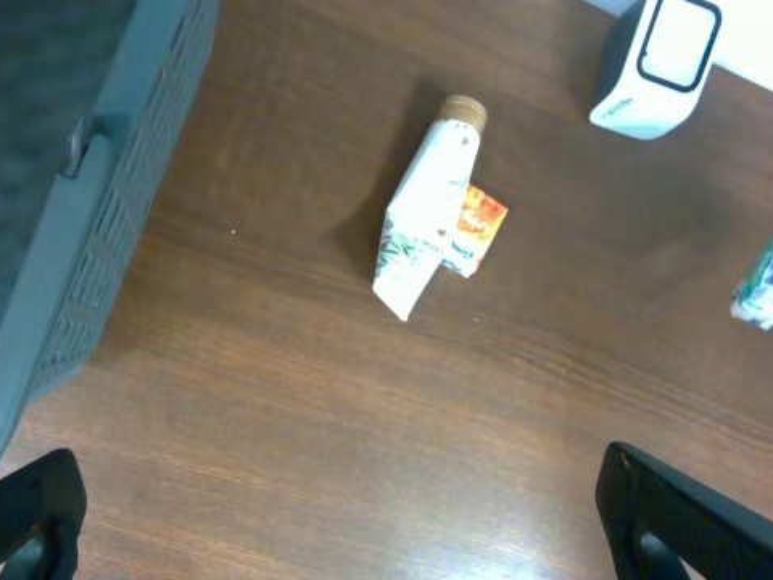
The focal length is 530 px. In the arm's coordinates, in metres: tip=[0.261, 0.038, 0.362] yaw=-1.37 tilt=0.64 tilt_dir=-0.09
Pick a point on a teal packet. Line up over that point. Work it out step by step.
Teal packet: pixel (752, 308)
Going straight down, the gripper lands at: (254, 392)
Error right in the picture ≈ 0.354 m
Error up in the picture ≈ 0.068 m
Picture right, in the arm's axes = (cos(yaw), sin(yaw)) = (cos(-1.37), sin(-1.37)) = (0.199, -0.980)
Picture up, in the arm's axes = (-sin(yaw), cos(yaw)) = (0.980, 0.199)
Move = error right · picture right + error up · picture up = 0.354 · (0.199, -0.980) + 0.068 · (0.980, 0.199) = (0.137, -0.333) m
Goal = tip + move = (0.261, 0.038) + (0.137, -0.333) = (0.398, -0.295) m
Length of the move = √(0.137² + (-0.333)²) = 0.360 m
Lined up before moving (within 0.02 m)? 0.360 ≥ 0.02, so no
